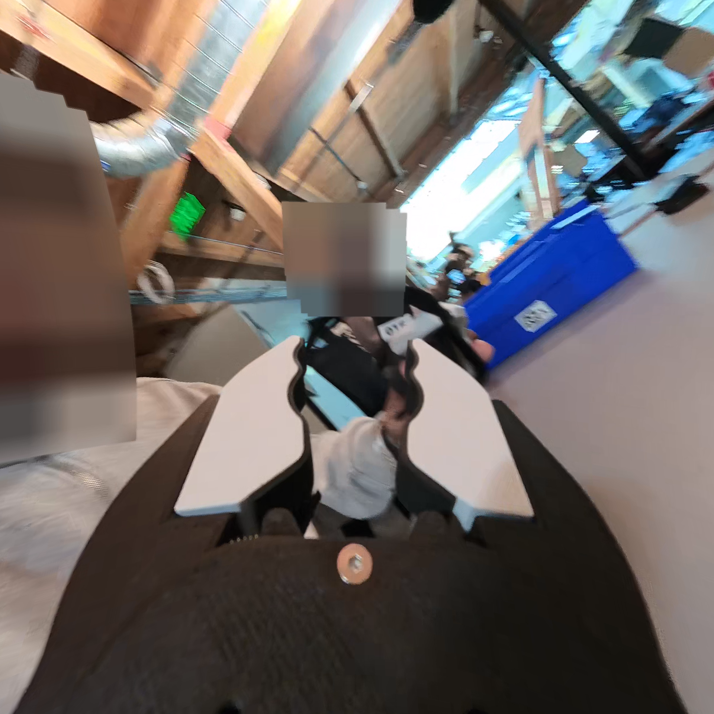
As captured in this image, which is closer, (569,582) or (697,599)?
(569,582)

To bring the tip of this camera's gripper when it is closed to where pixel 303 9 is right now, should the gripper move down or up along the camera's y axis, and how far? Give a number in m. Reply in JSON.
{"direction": "up", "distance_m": 2.212}

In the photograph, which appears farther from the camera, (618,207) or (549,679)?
(618,207)

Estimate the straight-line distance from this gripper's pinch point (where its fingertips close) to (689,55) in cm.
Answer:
298.7

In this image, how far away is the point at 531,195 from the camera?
118.7cm

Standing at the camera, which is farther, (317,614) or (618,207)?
(618,207)

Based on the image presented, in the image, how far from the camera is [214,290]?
4036 millimetres

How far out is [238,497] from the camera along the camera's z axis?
6.4 cm

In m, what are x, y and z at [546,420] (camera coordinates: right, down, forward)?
(0.171, 0.058, 0.271)

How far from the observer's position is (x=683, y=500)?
0.461 ft

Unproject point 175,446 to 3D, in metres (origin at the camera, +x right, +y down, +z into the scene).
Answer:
(-0.046, 0.022, 0.075)

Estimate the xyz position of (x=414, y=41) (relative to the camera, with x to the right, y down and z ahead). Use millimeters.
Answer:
(684, -3756, 3566)

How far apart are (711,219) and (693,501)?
0.430m

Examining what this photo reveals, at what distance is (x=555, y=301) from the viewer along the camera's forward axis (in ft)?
1.441

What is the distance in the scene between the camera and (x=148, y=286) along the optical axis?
2824 millimetres

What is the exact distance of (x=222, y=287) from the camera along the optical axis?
419.7 cm

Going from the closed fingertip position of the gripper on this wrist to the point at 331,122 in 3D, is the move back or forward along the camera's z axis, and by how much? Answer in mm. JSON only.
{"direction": "forward", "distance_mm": 3557}

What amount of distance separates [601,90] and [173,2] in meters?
5.851

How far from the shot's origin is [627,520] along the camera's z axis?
0.151m

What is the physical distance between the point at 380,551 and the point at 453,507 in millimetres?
21

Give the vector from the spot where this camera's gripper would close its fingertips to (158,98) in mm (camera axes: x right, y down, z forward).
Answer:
(-1124, -1456, 1552)

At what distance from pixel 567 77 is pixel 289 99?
1.693 m

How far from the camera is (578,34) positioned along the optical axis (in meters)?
4.663

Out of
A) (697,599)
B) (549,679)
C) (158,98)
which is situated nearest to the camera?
(549,679)

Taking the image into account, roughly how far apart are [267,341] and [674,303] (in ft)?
13.942

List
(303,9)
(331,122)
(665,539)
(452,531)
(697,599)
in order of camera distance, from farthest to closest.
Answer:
(331,122) > (303,9) > (665,539) > (697,599) > (452,531)

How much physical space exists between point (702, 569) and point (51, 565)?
1.260ft
